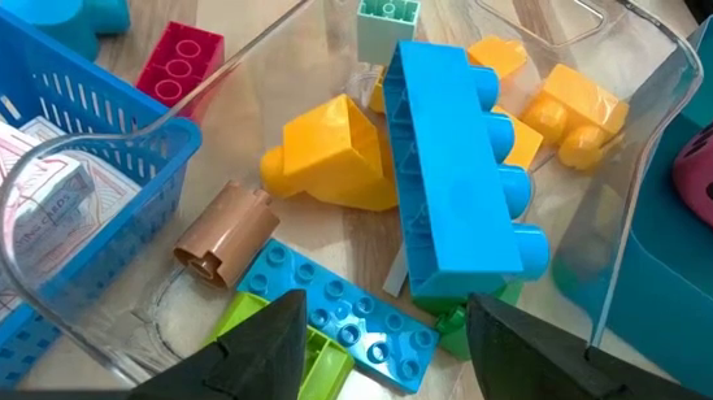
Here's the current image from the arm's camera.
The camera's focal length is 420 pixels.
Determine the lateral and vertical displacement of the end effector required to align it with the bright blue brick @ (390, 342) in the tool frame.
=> It's 0.009 m to the right and 0.062 m down.
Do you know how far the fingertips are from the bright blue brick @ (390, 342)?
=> 0.097 m away.
